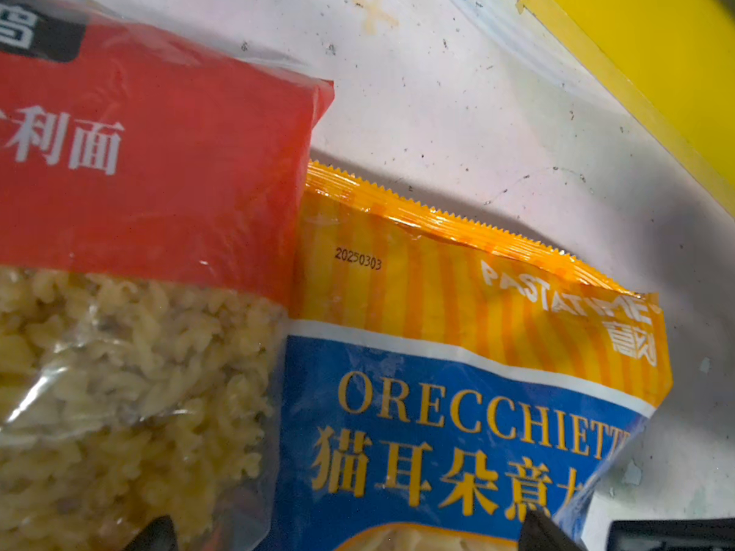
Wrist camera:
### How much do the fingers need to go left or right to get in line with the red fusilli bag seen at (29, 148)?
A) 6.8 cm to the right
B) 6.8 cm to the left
B) 6.8 cm to the left

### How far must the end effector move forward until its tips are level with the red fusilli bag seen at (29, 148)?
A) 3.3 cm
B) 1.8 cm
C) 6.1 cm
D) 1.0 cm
A) 3.3 cm

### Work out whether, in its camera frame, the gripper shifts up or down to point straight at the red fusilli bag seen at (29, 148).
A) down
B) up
B) up

